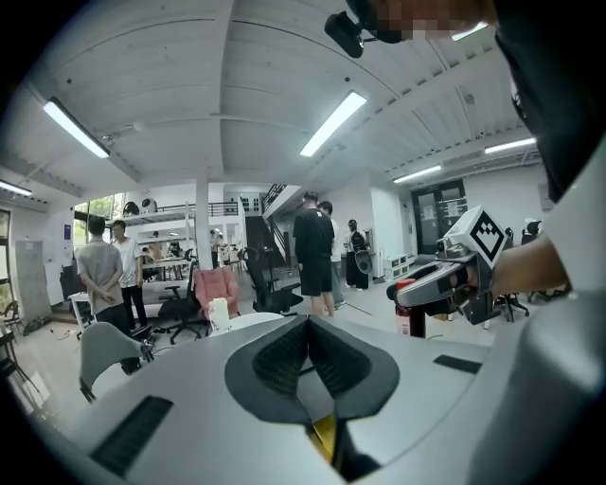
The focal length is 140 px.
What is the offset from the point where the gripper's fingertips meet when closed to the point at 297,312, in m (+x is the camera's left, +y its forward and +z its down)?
(0.138, 2.107, 1.060)

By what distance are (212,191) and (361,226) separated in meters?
7.974

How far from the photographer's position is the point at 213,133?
1427mm

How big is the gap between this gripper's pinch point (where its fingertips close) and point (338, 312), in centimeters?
243.9

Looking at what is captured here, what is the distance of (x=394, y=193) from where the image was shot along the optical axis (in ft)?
12.373

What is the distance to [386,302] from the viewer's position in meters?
2.257

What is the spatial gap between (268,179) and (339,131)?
185.5 cm

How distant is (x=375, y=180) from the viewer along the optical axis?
3390 millimetres

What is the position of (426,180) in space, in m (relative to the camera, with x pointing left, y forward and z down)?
(-3.759, 3.465, -1.992)

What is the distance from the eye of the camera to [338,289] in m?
2.310

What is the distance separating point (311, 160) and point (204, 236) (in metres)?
2.695

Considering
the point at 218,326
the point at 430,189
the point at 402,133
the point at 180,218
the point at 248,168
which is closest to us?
the point at 218,326

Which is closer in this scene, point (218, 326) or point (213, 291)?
point (218, 326)

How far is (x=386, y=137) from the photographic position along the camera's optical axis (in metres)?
2.028

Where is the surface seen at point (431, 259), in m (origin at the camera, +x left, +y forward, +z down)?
(-4.265, 3.949, 0.504)

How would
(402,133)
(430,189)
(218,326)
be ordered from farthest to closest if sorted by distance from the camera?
1. (430,189)
2. (402,133)
3. (218,326)

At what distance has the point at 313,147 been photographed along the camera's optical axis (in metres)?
1.796

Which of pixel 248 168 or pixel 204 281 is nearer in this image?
pixel 204 281

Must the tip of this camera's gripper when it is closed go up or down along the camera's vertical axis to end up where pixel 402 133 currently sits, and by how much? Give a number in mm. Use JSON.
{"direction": "up", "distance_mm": 1994}

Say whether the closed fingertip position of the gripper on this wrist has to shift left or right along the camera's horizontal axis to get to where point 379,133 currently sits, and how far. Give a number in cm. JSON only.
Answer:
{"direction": "right", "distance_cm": 124.7}

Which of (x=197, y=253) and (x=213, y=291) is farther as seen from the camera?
(x=197, y=253)

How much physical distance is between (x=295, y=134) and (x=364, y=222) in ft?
8.533

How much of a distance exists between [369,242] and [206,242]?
3.697 meters

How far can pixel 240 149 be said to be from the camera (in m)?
2.147

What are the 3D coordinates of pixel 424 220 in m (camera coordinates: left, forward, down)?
(-4.203, 4.189, -0.853)

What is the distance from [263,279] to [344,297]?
185.8cm

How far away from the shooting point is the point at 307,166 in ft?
10.056
